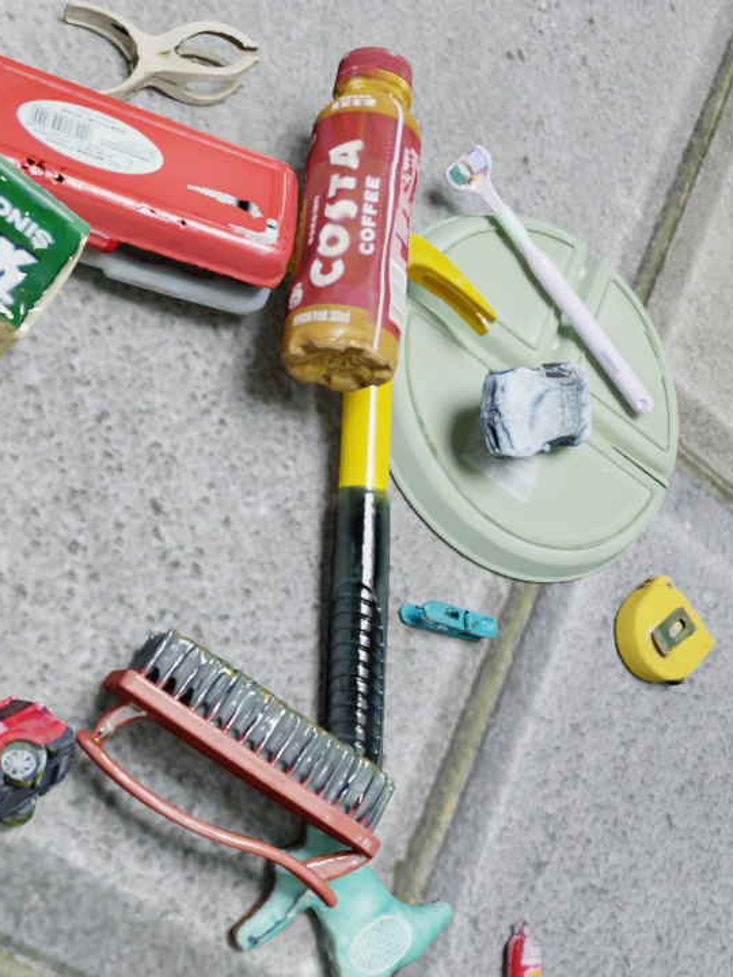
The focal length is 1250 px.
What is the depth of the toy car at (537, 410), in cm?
67.6
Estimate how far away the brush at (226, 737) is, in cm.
56.0
